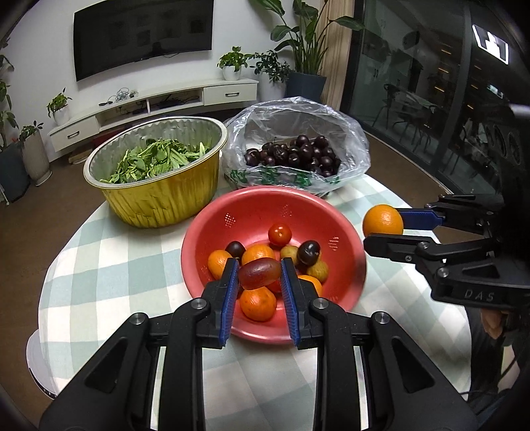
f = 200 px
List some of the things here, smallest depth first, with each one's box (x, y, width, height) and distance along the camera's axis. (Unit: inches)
dark cherry: [297, 240, 24, 26], 8.7 in
gold foil bowl: [83, 116, 145, 112], 9.9 in
cherry tomato: [268, 223, 24, 24], 10.1 in
green leafy vegetable: [100, 139, 111, 45], 12.6 in
dark cherry: [244, 153, 15, 14], 14.0 in
clear plastic bag: [221, 97, 149, 99], 14.3 in
dark cherry: [320, 156, 13, 14], 14.5 in
dark cherry: [288, 154, 13, 14], 14.7 in
dark cherry: [314, 135, 15, 14], 15.6 in
dark cherry: [263, 156, 13, 10], 15.7 in
dark cherry: [296, 135, 14, 12], 16.2 in
green potted plant: [218, 46, 34, 35], 58.0 in
white TV cabinet: [49, 79, 209, 73], 60.9 in
green potted plant: [250, 50, 41, 51], 64.2 in

